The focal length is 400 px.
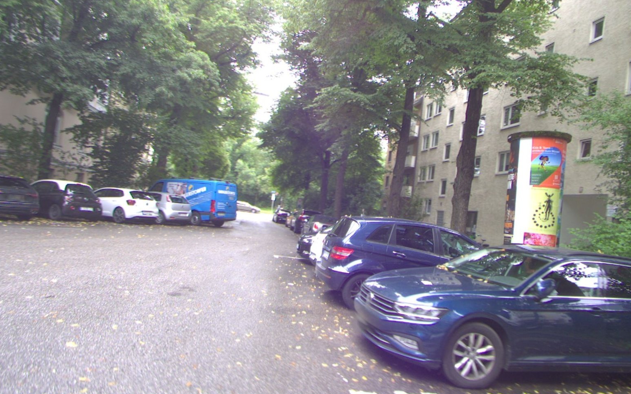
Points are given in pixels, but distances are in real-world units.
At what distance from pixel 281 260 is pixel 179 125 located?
54.5ft

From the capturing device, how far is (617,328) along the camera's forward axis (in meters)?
4.29

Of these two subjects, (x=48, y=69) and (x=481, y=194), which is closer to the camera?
(x=48, y=69)

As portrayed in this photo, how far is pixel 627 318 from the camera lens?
4.28 m

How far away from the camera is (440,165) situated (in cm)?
3277

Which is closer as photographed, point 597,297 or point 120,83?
point 597,297

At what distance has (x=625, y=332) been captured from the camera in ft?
14.1

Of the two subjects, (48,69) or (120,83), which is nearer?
(48,69)

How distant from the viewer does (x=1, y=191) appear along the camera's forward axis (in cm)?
1231

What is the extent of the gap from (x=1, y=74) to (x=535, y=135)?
2054 centimetres

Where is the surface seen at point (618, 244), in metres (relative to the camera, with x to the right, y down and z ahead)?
(5.14, 0.77, 6.68)

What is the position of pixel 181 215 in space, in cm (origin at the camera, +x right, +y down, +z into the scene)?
(-621, 83, 1888)

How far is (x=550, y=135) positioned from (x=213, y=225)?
56.6 feet

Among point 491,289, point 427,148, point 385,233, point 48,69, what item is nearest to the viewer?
point 491,289

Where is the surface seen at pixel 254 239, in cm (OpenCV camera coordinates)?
(-257, 174, 1722)

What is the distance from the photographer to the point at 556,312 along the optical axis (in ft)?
13.6

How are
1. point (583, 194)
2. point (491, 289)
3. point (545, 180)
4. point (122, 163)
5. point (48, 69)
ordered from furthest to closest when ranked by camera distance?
point (122, 163) → point (583, 194) → point (48, 69) → point (545, 180) → point (491, 289)

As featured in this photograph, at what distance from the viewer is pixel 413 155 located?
38770 mm

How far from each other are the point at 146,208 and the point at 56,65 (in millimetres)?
5904

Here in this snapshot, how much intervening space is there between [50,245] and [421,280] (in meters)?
8.09

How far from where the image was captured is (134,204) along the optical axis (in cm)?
1673

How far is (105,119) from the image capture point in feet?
69.0

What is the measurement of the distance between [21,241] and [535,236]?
11862 mm
